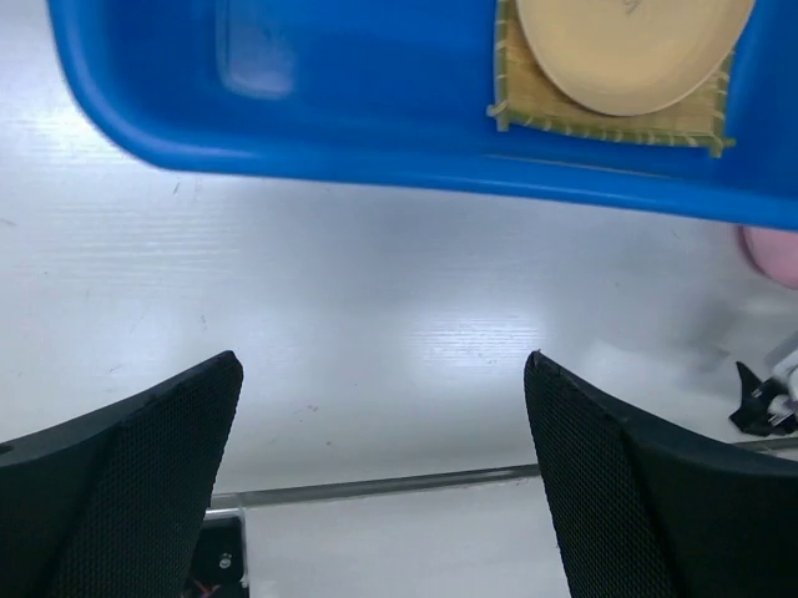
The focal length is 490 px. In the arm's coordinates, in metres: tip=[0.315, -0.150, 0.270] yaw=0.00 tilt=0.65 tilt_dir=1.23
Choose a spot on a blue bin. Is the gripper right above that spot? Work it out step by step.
Blue bin: at (319, 90)
Spot straight below the gripper: (313, 238)
Offset right in the image ≈ 0.008 m
Offset up in the image ≈ 0.110 m
Image right, in the arm's axes = (cos(yaw), sin(yaw)) = (cos(0.00), sin(0.00)) = (1.000, 0.000)
Image up, in the arm's axes = (-sin(yaw), cos(yaw)) = (0.000, 1.000)
Move = offset right * image right + offset up * image up = 0.008 * (1.000, 0.000) + 0.110 * (0.000, 1.000) = (0.008, 0.110) m
New position = tip + move = (0.315, -0.150) + (0.008, 0.110) = (0.323, -0.040) m
Distance to move = sqrt(0.008^2 + 0.110^2) = 0.110 m
Lined up (within 0.02 m)? 0.110 >= 0.02, so no
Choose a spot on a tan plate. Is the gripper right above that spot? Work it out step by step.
Tan plate: at (625, 56)
Spot straight below the gripper: (313, 238)
Offset right in the image ≈ 0.242 m
Offset up in the image ≈ 0.140 m
Image right, in the arm's axes = (cos(yaw), sin(yaw)) = (cos(0.00), sin(0.00)) = (1.000, 0.000)
Image up, in the arm's axes = (-sin(yaw), cos(yaw)) = (0.000, 1.000)
Move = offset right * image right + offset up * image up = 0.242 * (1.000, 0.000) + 0.140 * (0.000, 1.000) = (0.242, 0.140) m
New position = tip + move = (0.315, -0.150) + (0.242, 0.140) = (0.557, -0.010) m
Distance to move = sqrt(0.242^2 + 0.140^2) = 0.280 m
Lined up (within 0.02 m)? 0.280 >= 0.02, so no
